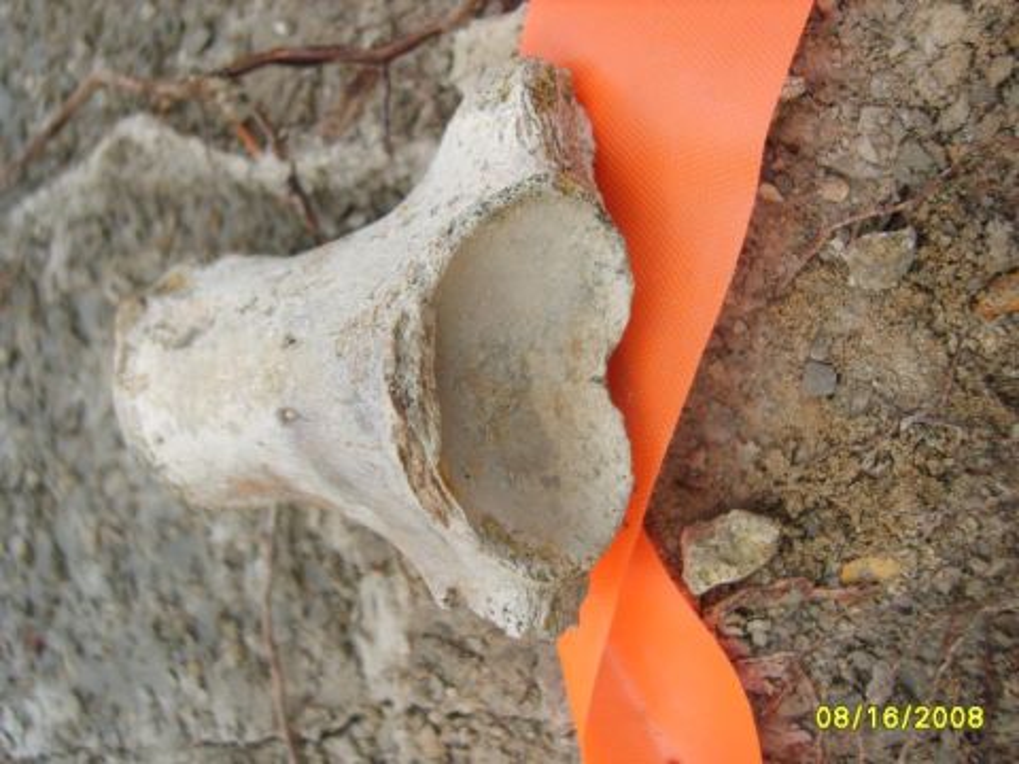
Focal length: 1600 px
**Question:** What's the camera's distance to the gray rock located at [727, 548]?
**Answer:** roughly 231 mm

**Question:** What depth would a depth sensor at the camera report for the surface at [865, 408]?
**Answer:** roughly 227 mm

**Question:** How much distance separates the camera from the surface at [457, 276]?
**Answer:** roughly 202 mm

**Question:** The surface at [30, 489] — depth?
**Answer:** roughly 268 mm

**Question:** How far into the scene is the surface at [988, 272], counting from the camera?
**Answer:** roughly 219 mm

